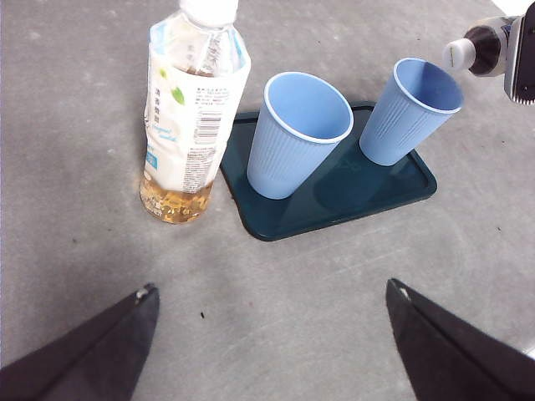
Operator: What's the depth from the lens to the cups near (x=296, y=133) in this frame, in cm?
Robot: Along the camera's viewing axis, the cups near (x=296, y=133) is 30.2 centimetres out.
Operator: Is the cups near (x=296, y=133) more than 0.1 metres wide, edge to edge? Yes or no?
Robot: no
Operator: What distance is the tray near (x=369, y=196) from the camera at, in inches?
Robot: From the viewpoint of this photo, the tray near (x=369, y=196) is 17.3 inches away.
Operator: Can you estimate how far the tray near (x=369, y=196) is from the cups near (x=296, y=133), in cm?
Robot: Taking depth into account, the cups near (x=296, y=133) and the tray near (x=369, y=196) are 17.2 centimetres apart.
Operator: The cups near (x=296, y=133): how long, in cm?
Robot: The overall length of the cups near (x=296, y=133) works out to 11.8 centimetres.
